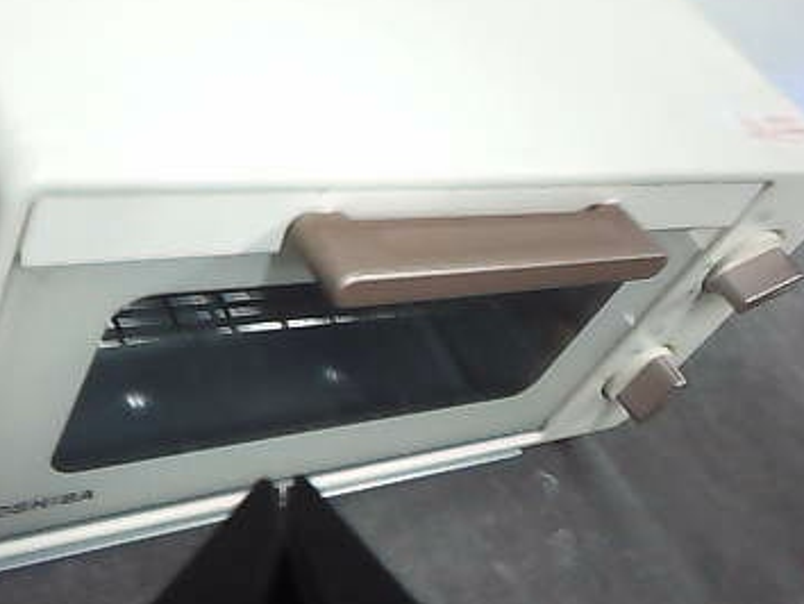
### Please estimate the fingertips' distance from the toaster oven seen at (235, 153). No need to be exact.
15cm.

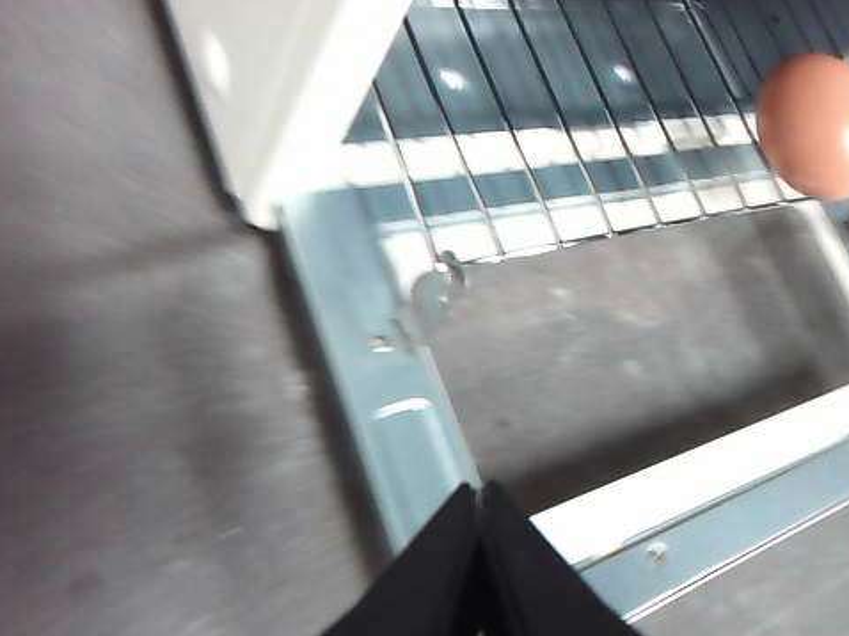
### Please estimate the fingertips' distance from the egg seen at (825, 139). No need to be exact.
28cm.

